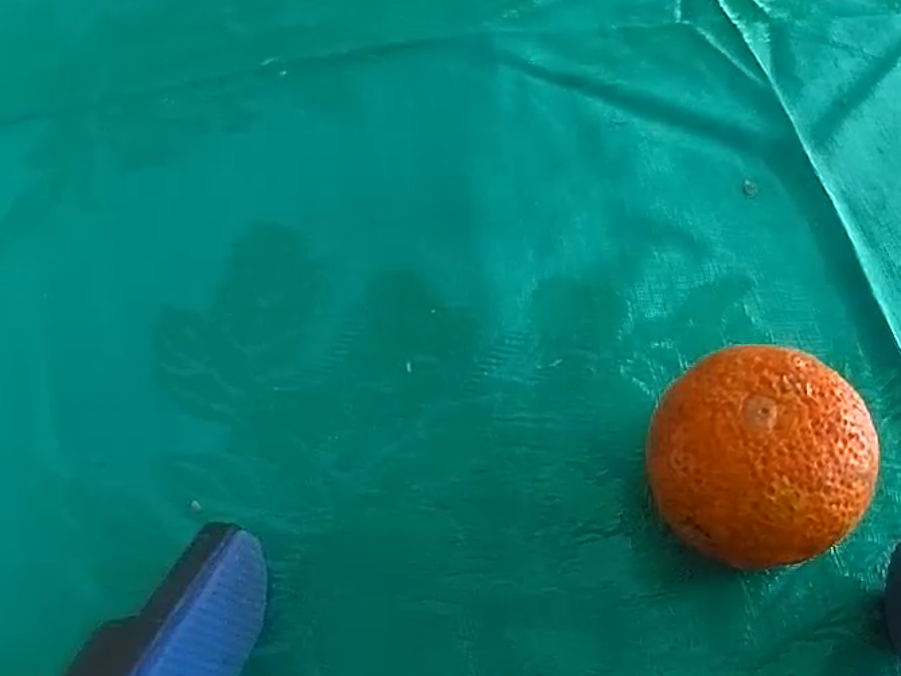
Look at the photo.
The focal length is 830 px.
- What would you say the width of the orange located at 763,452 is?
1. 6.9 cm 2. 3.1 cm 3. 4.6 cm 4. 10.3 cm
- 2.
